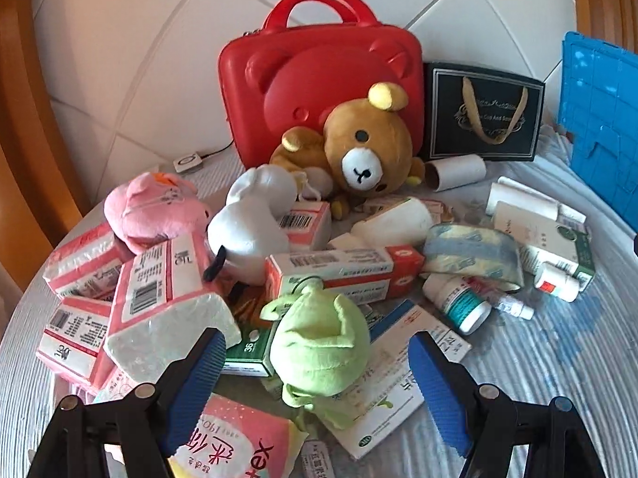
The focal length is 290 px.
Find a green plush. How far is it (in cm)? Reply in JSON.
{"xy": [321, 338], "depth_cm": 14.9}
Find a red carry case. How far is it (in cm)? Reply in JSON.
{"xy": [283, 77], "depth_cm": 30.7}
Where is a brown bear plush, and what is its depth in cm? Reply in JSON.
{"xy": [361, 157], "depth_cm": 28.0}
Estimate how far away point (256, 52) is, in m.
0.286
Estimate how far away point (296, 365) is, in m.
0.149
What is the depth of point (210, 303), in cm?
16.2
